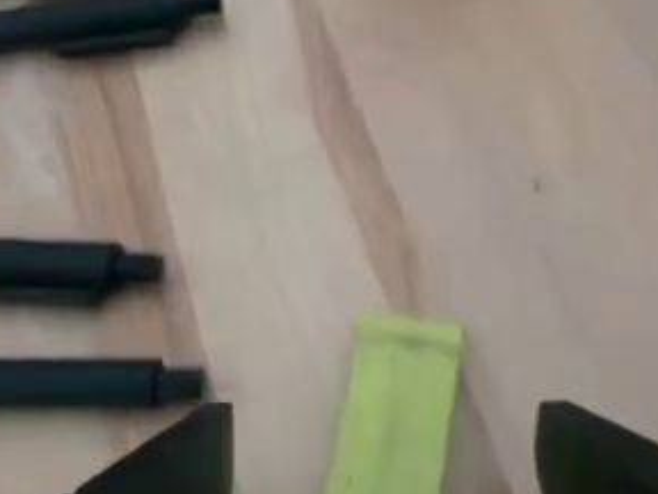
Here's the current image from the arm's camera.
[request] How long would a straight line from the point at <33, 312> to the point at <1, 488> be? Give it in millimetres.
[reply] 36 millimetres
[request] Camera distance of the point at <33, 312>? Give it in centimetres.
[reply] 15.4 centimetres
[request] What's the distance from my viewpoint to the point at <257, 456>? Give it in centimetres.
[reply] 13.7 centimetres
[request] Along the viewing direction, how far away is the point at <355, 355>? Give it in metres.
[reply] 0.144 metres
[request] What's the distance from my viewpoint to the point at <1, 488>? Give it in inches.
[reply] 5.4 inches
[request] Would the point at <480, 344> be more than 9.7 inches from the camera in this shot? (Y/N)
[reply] N
